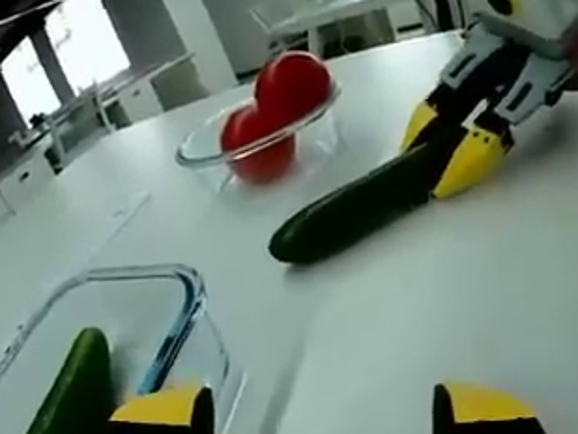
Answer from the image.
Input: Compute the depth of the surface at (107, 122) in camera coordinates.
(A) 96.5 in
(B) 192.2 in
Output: (A)
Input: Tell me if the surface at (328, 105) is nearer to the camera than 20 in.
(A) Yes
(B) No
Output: (A)
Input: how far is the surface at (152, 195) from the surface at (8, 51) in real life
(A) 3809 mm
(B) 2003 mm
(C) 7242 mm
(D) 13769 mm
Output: (C)
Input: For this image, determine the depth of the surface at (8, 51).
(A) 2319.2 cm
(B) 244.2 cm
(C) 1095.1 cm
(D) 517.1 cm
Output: (D)
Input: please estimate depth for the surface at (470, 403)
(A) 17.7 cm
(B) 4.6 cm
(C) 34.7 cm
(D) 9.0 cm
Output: (D)
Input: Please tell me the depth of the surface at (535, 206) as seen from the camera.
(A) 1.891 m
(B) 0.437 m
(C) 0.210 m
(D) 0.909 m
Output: (C)
